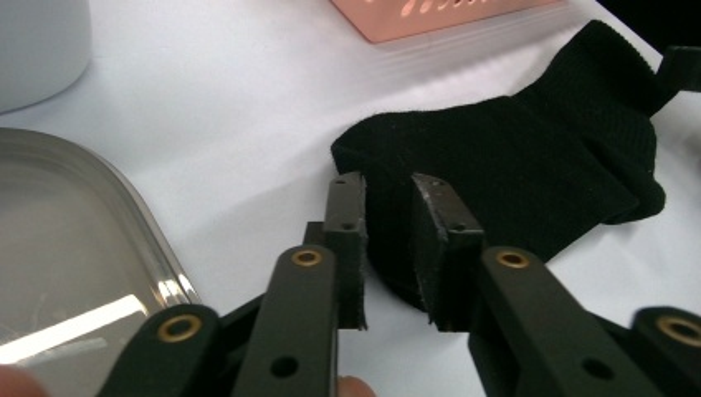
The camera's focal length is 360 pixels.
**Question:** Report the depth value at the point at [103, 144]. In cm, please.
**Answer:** 11.2

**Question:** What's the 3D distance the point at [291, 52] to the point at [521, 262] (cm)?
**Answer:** 13.6

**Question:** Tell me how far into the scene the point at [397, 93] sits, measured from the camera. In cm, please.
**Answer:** 17.6

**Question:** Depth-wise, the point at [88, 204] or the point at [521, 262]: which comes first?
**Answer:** point at [521, 262]

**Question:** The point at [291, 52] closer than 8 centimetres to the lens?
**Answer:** No

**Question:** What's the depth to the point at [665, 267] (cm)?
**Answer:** 18.5

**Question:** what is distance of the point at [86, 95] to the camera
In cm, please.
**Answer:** 11.8

